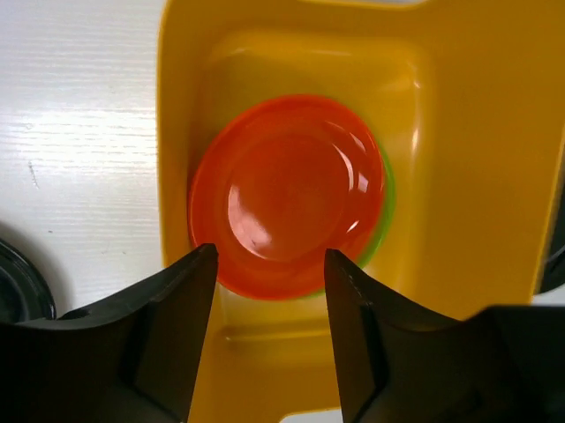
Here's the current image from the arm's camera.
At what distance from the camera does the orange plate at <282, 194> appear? 10.3 inches
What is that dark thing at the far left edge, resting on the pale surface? It's a black, rounded object that is only partly in view.
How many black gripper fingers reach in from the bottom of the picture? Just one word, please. Two
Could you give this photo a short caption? Gripper above stacked plates in a yellow bin
